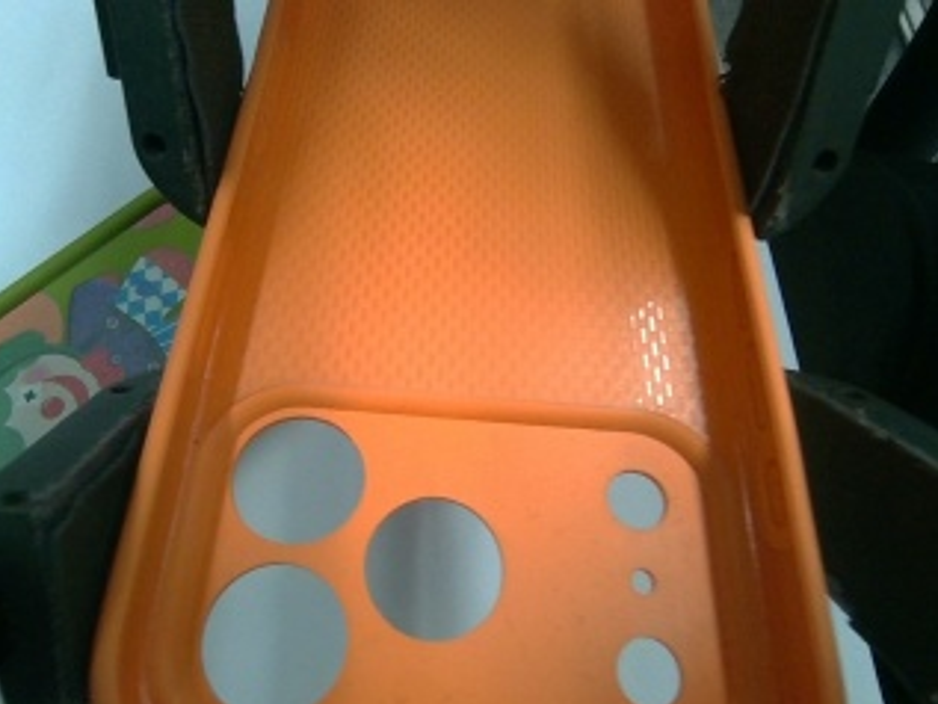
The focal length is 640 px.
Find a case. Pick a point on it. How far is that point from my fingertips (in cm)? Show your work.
Where the fingertips would meet: pixel (471, 397), depth ≈ 11.4 cm
Case: pixel (457, 297), depth ≈ 9.1 cm
Forward = object depth − fingertip depth = 9.1 − 11.4 = -2.3 cm
Right of the fingertips ≈ -0.4 cm
Down from the fingertips ≈ -1.6 cm
Total distance = √(forward² + right² + down²) = √((-2.3)² + (-0.4)² + (-1.6)²) = 2.8 cm
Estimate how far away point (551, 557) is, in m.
0.076
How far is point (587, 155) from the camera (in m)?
0.102
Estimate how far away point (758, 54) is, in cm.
8.4
